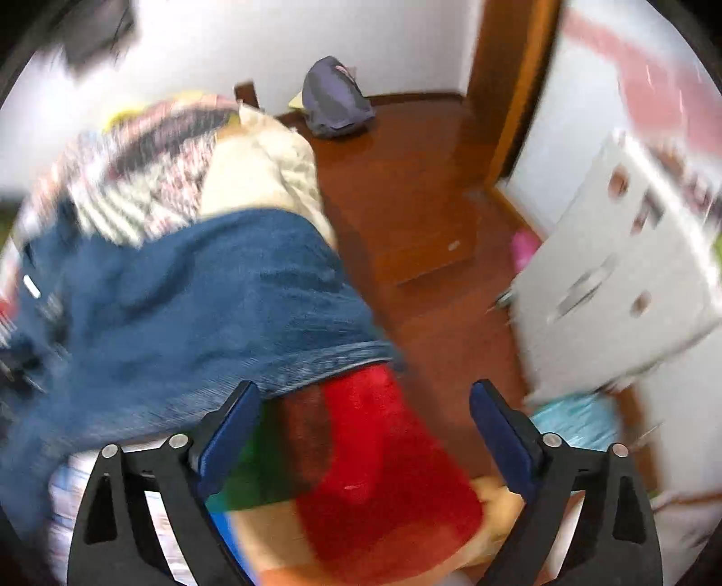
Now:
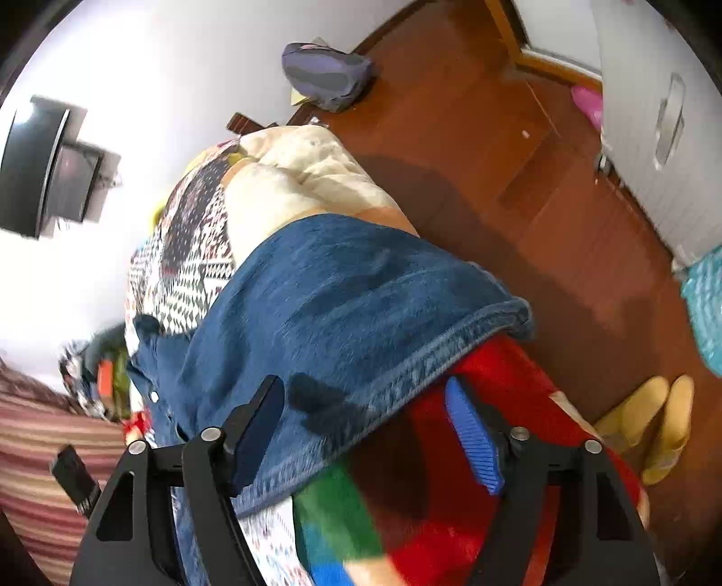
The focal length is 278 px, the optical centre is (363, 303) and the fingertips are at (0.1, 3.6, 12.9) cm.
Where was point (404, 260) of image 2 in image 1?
[340, 284]
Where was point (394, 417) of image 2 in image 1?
[308, 387]
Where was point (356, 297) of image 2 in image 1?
[305, 289]
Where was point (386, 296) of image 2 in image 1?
[327, 300]
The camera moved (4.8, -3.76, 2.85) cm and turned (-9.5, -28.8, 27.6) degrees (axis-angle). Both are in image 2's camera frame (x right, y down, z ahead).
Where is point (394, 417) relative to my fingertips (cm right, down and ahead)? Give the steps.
Match in image 1: (308, 387)
Lens distortion: small
Without the rotation = (308, 387) rotated by (9.5, 28.8, -27.6) degrees = (482, 325)
Shift in y = 325 - 417 = -92 px
Pixels from centre = 325 - 303 = 22 px
Depth = (focal length × move down - pixels from centre × move ahead) / shift = (278 × (-3.76) - 22 × 2.85) / (-92) = (-1045.28 - 62.7) / (-92) = -1107.98 / (-92) = 12.0 cm
Right of the camera ≈ 1.4 cm
Down from the camera ≈ 5.3 cm
From the fingertips = (right, down, depth) - fingertips = (1.4, 5.3, 12.0) - (0.1, 3.6, 12.9) = (1.3, 1.7, -0.9) cm
Is that point where the fingertips would close? maybe
